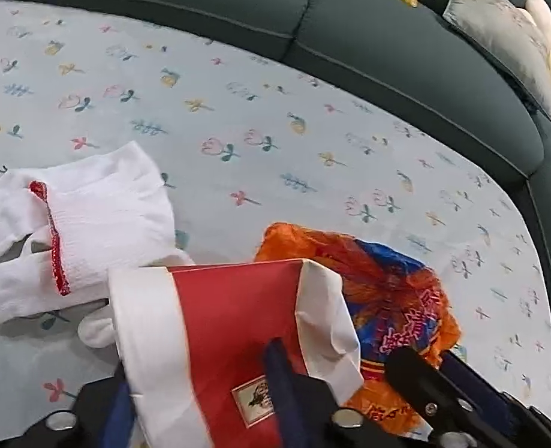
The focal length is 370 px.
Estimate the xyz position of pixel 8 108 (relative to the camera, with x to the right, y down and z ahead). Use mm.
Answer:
(-160, -77, 177)

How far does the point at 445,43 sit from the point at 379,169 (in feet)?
2.194

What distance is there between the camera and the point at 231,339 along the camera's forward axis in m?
0.109

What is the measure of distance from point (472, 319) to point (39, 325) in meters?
0.266

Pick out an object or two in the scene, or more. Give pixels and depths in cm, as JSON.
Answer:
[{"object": "white glove", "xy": [80, 237], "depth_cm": 12.8}, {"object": "red-and-white paper cup", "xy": [231, 375], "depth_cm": 10.6}]

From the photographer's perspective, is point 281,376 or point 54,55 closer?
point 281,376

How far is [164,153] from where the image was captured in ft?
0.663

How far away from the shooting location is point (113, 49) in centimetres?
23.9

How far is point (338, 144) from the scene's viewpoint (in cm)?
26.8

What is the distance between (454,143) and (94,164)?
80.4 centimetres

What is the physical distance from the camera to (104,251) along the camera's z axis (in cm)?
13.0

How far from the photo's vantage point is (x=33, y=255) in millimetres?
121

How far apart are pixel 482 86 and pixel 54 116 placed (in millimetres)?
851

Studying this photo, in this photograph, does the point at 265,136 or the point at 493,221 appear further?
the point at 493,221

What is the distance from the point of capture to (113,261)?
0.130m

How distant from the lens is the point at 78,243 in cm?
12.7

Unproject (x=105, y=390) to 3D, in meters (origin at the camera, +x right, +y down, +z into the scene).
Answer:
(-0.044, 0.044, 0.083)

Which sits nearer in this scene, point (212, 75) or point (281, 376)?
point (281, 376)
